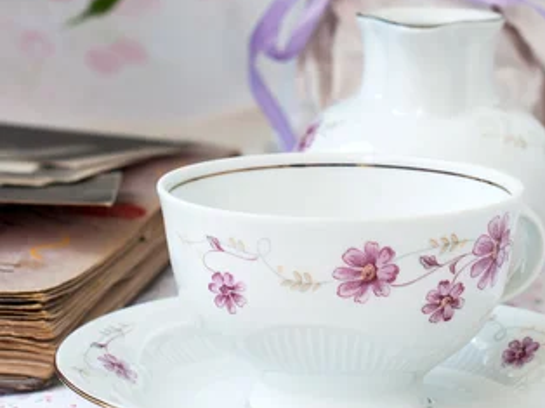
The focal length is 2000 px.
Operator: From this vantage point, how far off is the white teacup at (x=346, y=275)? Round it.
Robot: The camera sees the white teacup at (x=346, y=275) at a depth of 20 in.
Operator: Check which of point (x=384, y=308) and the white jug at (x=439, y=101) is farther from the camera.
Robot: When point (x=384, y=308) and the white jug at (x=439, y=101) are compared by camera distance, the farther is the white jug at (x=439, y=101).
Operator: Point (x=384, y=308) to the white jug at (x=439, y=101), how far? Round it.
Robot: The white jug at (x=439, y=101) lies at a distance from point (x=384, y=308) of about 6 in.
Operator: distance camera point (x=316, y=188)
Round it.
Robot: From where the picture was taken, point (x=316, y=188) is about 23 in away.
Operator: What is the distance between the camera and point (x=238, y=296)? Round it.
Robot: From the lens, point (x=238, y=296) is about 20 in away.
